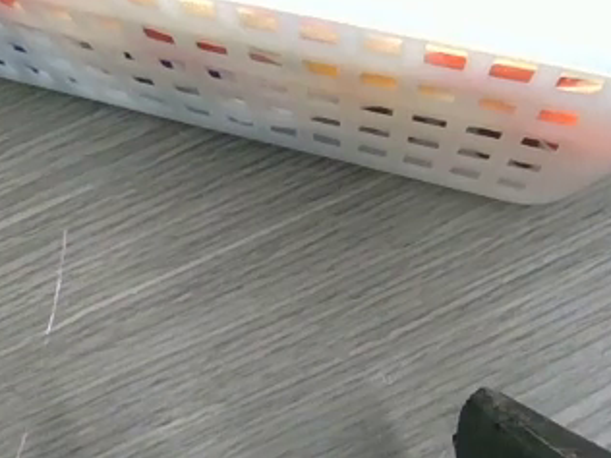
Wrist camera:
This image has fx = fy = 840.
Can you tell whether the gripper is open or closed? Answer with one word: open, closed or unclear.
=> Unclear
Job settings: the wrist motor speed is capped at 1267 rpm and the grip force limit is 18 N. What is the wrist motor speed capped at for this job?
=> 1267 rpm
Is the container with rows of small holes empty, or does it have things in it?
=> It has things in it
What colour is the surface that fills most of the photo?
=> Grey
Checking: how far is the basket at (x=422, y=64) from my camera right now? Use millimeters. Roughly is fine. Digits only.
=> 145
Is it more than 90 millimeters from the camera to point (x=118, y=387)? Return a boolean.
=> True
